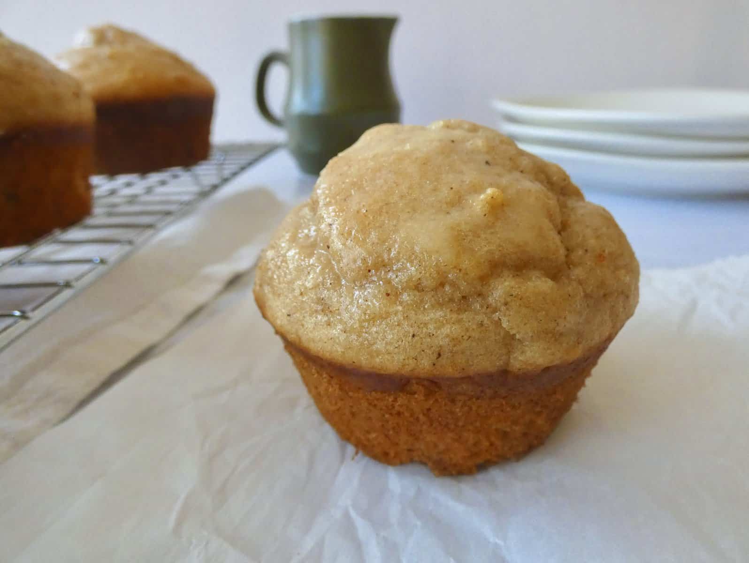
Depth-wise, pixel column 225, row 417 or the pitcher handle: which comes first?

Pixel column 225, row 417.

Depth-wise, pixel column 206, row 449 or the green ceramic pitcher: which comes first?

Pixel column 206, row 449.

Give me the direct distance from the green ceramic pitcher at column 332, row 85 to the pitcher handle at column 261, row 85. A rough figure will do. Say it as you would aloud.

Seven centimetres.

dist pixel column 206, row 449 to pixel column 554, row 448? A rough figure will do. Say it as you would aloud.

Twelve centimetres.

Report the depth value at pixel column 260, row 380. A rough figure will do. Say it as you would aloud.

Thirty-two centimetres.

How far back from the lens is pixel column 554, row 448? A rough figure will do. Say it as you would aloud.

Twenty-eight centimetres.

